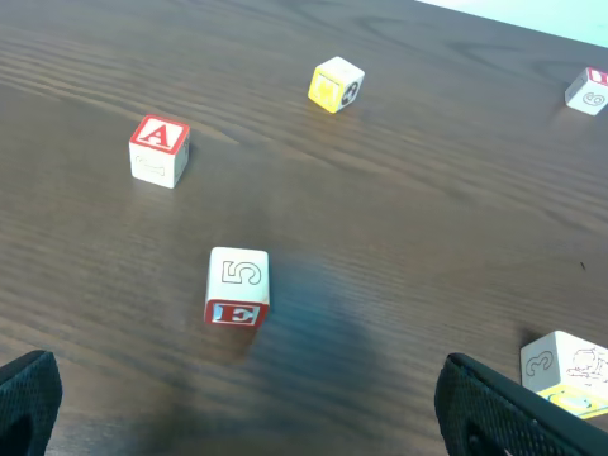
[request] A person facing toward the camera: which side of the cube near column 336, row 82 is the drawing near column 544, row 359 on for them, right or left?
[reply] Left.
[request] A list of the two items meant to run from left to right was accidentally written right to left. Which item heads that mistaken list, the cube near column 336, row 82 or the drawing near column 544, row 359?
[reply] The drawing.
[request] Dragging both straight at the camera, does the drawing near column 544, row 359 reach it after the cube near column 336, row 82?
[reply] No.
